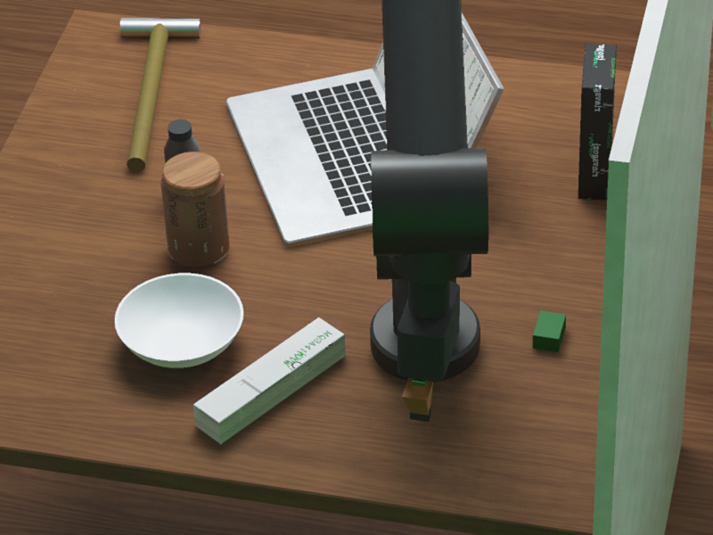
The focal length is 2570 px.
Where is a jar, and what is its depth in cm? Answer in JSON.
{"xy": [194, 209], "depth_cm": 315.7}
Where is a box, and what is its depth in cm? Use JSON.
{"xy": [269, 380], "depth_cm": 301.9}
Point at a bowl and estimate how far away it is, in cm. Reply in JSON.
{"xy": [179, 319], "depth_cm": 315.0}
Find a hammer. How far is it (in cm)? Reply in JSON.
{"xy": [152, 75], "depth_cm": 348.7}
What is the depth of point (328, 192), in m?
3.311
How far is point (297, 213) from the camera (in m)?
3.282
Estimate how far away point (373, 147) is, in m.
3.376
